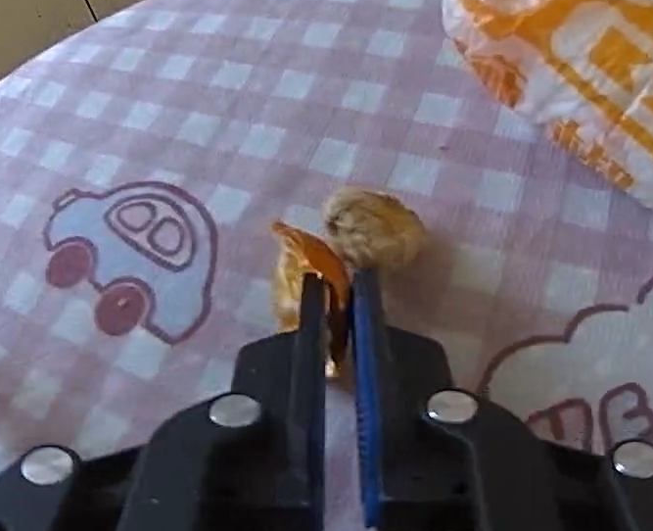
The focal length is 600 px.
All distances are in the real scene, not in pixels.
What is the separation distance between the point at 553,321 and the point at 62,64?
208mm

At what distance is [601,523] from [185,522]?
2.07 inches

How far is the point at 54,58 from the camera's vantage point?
22.8 cm

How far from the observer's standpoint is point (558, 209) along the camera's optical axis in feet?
0.497

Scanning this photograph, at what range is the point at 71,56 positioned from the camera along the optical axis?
0.225m

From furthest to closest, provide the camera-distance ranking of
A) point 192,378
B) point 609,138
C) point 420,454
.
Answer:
point 192,378 → point 609,138 → point 420,454

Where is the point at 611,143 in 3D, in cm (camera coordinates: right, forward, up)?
(6.5, 12.5, 2.6)

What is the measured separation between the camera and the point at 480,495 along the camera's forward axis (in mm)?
69

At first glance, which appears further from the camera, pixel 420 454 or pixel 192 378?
pixel 192 378

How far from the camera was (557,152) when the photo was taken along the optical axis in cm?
16.0

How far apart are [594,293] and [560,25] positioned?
65mm

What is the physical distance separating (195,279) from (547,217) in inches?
3.74

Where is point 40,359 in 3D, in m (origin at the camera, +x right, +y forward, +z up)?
(-0.080, 0.156, -0.029)

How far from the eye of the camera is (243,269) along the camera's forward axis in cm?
16.1

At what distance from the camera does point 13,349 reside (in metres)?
0.159

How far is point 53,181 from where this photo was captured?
190 millimetres

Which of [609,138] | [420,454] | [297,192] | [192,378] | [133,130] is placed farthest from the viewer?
[133,130]

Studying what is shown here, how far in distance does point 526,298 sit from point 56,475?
0.364ft

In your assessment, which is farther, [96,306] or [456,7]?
[96,306]

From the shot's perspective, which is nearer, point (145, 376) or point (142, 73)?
point (145, 376)

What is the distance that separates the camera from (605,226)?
146mm

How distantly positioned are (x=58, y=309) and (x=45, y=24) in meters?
1.290

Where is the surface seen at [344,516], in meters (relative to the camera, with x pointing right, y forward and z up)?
(0.004, 0.124, -0.055)
